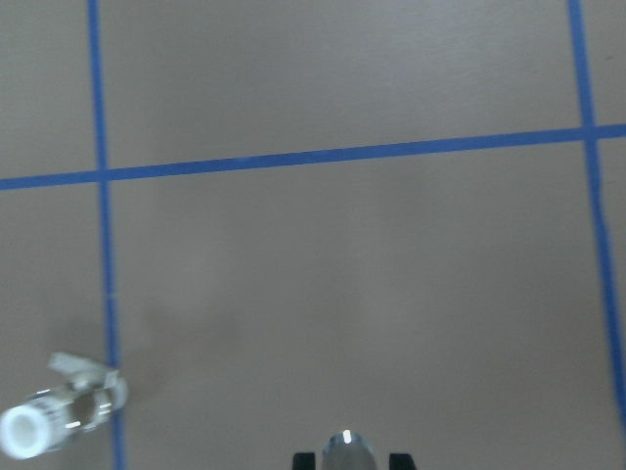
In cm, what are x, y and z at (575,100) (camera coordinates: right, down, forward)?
(19.6, -9.9, 33.6)

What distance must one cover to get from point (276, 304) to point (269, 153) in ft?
0.397

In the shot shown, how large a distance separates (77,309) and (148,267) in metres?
0.072

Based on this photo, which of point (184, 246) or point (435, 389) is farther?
point (184, 246)

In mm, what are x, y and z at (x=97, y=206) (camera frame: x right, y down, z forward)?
(-183, -23, 382)

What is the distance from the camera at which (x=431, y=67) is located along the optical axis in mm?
352

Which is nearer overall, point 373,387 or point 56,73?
point 373,387

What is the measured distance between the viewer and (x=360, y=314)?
347mm

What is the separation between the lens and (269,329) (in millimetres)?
356

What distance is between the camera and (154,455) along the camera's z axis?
0.362 meters

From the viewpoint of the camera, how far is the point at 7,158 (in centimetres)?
39.6

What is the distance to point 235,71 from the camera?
1.224 feet

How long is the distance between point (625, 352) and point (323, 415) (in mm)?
224

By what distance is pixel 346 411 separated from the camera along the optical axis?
0.344 metres

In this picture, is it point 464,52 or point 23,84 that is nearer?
point 464,52

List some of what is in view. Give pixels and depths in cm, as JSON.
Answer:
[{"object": "small silvery pipe", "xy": [349, 453], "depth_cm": 16.7}]

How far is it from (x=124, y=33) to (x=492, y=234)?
1.141 ft

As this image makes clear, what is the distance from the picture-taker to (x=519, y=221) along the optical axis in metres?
0.336
